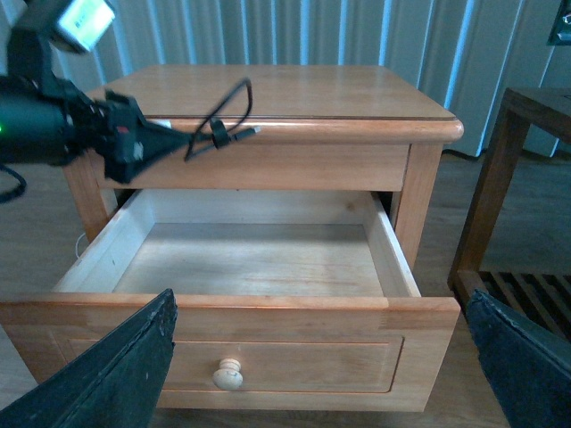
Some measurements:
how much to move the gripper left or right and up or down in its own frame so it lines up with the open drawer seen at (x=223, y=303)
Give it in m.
Aligning the claw with the open drawer seen at (x=223, y=303) in the tool frame takes 0.056 metres left and 0.123 metres down.

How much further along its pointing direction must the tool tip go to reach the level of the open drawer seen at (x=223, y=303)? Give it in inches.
5.0 inches in the pointing direction.

